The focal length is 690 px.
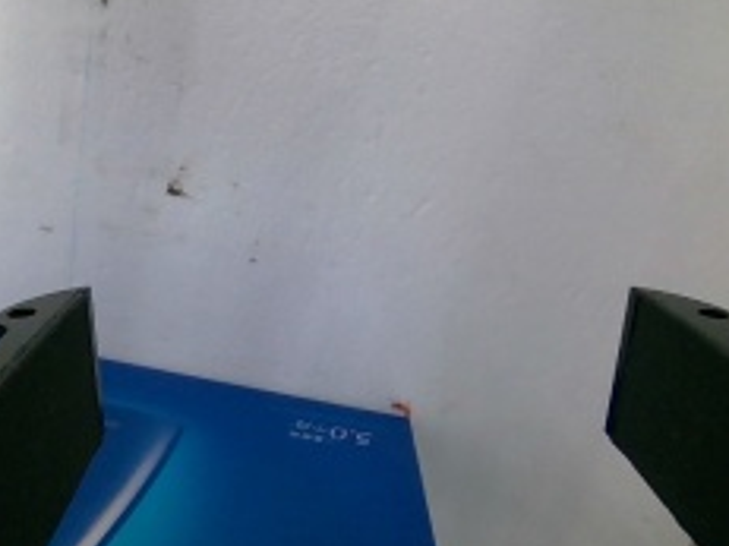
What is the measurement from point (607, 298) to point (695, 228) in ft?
0.14

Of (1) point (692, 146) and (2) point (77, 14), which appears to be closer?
(2) point (77, 14)

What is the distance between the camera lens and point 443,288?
0.29m

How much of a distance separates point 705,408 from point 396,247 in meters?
0.20

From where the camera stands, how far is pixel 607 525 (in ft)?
1.06

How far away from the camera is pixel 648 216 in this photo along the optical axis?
0.29m

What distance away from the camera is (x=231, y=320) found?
290 millimetres

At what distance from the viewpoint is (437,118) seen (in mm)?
275

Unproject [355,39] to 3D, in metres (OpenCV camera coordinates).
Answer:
(-0.004, -0.088, 0.266)

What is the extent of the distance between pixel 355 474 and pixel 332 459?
0.01 meters

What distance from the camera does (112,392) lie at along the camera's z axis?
260 mm

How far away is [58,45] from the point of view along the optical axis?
0.26 m

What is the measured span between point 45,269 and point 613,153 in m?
0.24

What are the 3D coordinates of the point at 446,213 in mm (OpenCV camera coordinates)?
(32, -24, 284)

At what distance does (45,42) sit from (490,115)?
0.575 feet

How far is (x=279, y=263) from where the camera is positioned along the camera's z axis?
0.937ft

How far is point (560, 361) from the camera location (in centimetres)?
30.2

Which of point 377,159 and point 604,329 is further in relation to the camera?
point 604,329

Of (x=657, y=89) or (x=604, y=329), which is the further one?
(x=604, y=329)

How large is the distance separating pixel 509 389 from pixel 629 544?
10.0 cm

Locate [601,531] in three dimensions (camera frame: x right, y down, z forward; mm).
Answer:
(109, 121, 324)
